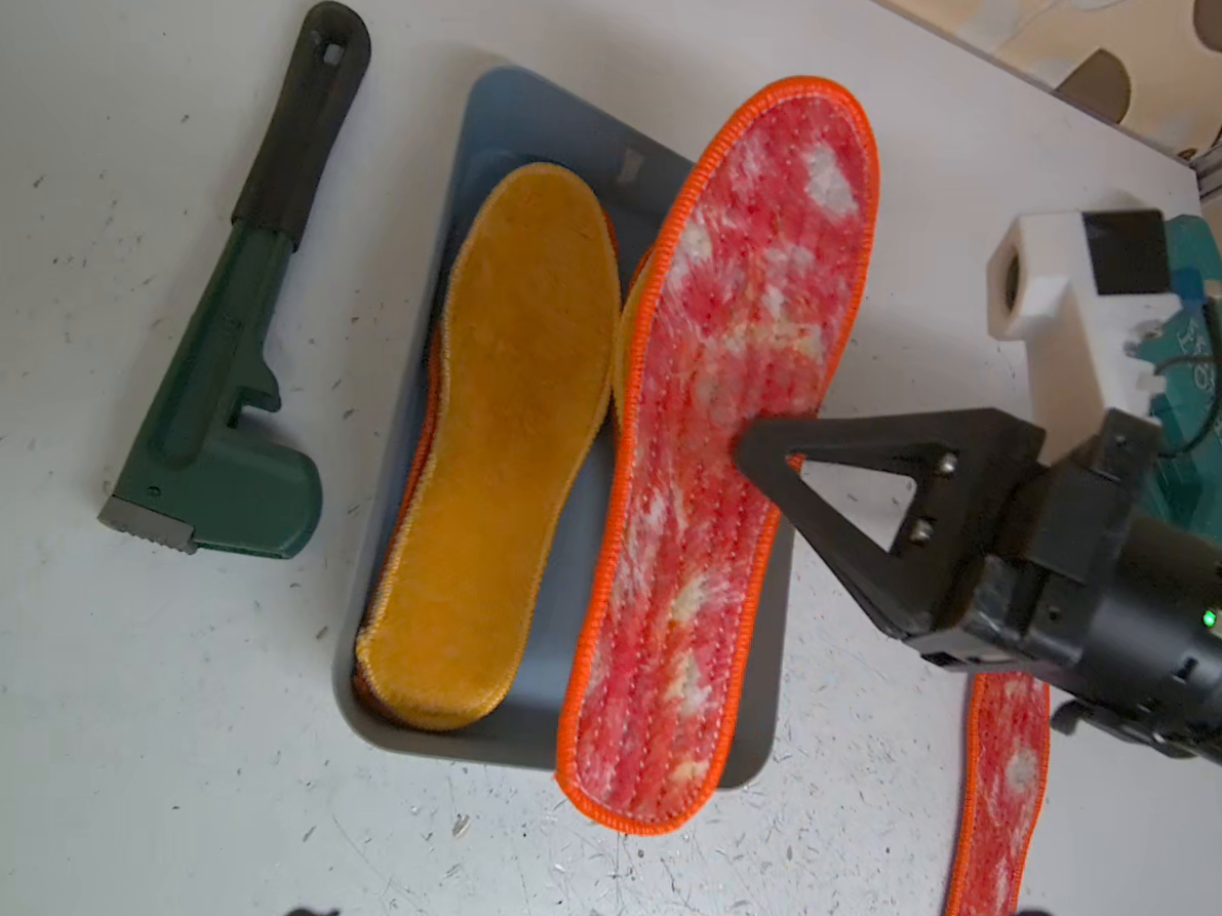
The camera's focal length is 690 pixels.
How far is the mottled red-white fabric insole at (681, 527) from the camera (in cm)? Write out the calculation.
Real size ≈ 24.2 cm
Edges: (597, 819), (813, 79)
Size in the image = √((813 - 597)² + (819 - 79)²) = 771 px
Depth = focal length · real size / size in the image = 690 · 24.2 / 771 = 21.7 cm
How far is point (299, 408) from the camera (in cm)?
27.6
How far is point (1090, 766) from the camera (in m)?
0.478
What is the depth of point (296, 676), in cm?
26.3
